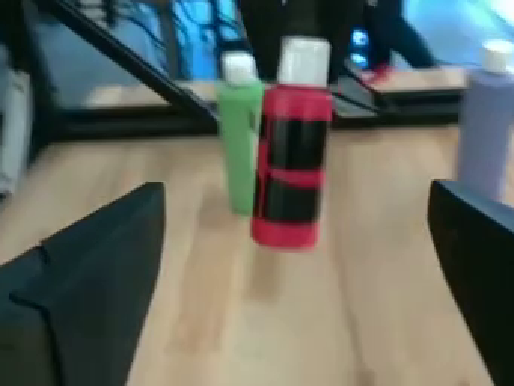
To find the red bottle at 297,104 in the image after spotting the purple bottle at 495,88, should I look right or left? Left
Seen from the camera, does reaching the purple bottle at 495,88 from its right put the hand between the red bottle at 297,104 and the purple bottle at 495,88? No
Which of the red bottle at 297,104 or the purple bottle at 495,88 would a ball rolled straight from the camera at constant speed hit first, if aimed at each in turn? The red bottle
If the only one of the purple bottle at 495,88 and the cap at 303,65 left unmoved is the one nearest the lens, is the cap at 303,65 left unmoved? Yes
